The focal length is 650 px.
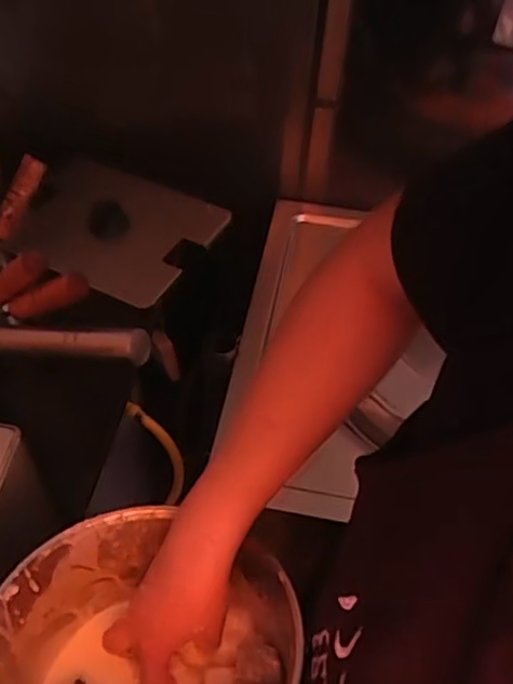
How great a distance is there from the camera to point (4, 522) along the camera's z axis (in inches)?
30.09

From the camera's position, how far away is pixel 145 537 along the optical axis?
49.7 cm

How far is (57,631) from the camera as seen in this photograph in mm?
497

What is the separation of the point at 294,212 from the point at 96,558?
86.1 centimetres

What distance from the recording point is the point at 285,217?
3.999 feet

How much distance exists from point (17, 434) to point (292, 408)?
0.832 feet

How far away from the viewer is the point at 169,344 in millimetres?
1407

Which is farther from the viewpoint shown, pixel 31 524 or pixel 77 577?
pixel 31 524

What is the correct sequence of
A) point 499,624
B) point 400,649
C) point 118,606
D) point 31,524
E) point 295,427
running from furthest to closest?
point 31,524
point 118,606
point 295,427
point 400,649
point 499,624

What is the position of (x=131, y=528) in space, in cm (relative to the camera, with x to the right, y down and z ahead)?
(-9.7, 14.4, 48.9)

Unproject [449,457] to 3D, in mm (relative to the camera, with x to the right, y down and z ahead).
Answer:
(83, 50, 280)

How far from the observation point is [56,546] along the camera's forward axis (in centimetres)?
46.1

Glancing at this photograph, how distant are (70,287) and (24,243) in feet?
2.13

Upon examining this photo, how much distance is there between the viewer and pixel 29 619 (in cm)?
46.0

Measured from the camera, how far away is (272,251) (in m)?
1.21

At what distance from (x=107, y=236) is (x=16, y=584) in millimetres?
765

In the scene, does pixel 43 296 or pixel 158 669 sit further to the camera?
pixel 43 296

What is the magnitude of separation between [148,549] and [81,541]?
0.06 m

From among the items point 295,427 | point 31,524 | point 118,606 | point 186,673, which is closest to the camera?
point 295,427

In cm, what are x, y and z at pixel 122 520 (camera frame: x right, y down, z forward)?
(-10.2, 13.6, 48.5)

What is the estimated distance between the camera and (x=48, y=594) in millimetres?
473

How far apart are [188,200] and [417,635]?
0.96 metres

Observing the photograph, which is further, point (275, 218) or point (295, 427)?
point (275, 218)
